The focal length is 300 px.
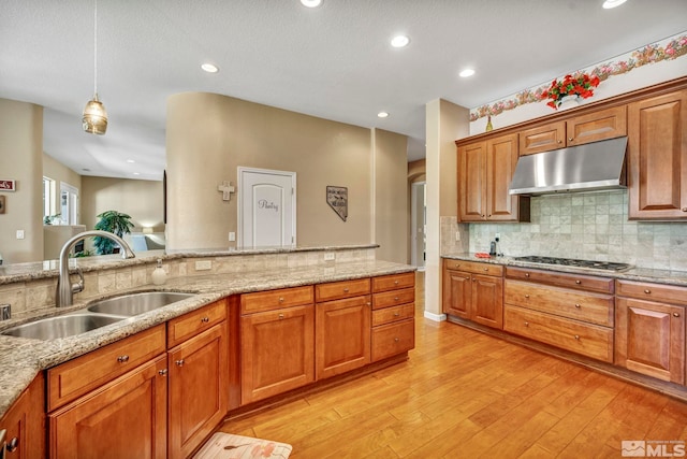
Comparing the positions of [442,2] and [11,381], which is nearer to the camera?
[11,381]

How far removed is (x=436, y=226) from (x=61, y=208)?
926 centimetres

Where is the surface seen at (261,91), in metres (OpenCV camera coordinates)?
(-1.03, -1.72, 3.73)

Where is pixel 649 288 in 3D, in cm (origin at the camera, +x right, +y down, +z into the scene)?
(235, 45, 228)

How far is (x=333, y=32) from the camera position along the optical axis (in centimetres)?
254

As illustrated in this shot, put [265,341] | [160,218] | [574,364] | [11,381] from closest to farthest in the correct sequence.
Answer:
[11,381]
[265,341]
[574,364]
[160,218]

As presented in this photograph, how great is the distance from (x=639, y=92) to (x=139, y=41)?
4.36 metres

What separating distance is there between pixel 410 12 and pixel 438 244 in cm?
257

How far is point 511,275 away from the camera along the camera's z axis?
10.4ft

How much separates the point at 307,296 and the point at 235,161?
102 inches

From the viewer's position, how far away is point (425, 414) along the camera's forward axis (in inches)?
80.4

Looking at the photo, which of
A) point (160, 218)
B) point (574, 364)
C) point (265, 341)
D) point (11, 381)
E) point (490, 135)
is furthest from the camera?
point (160, 218)

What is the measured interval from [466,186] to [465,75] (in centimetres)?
133

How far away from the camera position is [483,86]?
139 inches

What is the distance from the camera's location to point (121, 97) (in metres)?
3.81

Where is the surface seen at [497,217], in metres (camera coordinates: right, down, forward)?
(1.85, -0.14, 3.58)

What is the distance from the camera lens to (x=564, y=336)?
2760 mm

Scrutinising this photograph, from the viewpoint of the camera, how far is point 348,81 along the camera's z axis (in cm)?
343

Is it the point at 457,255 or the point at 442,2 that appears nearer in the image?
the point at 442,2

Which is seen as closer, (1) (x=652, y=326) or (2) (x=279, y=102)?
(1) (x=652, y=326)

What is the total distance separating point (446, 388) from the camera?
2357 mm

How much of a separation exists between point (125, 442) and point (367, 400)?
4.97ft

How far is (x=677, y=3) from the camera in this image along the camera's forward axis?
7.25 ft
